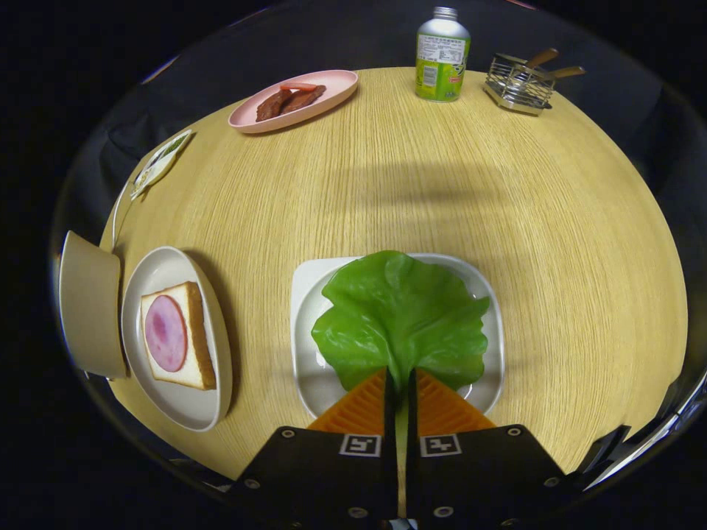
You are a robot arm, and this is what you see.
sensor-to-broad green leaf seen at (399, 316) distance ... 138 mm.
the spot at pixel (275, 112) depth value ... 251 mm.
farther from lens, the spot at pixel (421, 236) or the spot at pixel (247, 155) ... The spot at pixel (247, 155).
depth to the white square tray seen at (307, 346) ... 160 mm.
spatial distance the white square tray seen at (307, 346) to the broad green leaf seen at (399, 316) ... 71 mm.
